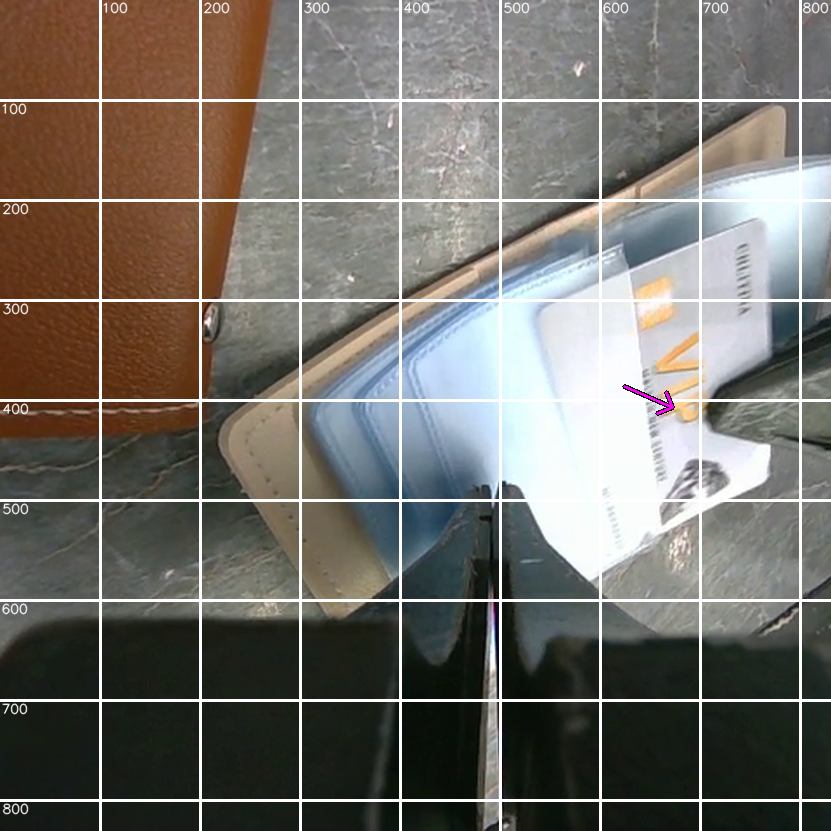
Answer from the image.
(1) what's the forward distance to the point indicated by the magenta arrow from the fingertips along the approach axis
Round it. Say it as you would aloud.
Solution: One inch.
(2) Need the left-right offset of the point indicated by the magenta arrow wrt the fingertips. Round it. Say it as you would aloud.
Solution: Right by two inches.
